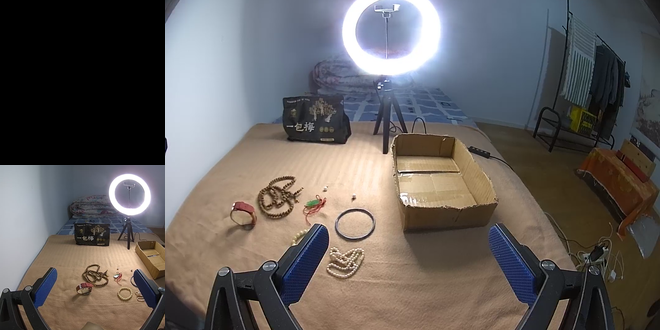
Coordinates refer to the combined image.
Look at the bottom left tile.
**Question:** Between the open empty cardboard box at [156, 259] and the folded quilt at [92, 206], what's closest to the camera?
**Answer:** the open empty cardboard box

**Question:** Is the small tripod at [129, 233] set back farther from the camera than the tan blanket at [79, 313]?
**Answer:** yep

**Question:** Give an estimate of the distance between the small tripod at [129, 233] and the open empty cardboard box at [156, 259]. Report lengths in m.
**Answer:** 0.243 metres

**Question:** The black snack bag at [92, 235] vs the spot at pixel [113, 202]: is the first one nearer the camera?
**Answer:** nope

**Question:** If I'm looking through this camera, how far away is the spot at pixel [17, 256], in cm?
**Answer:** 39.2 centimetres

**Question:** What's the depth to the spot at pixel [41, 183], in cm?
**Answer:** 53.3 centimetres

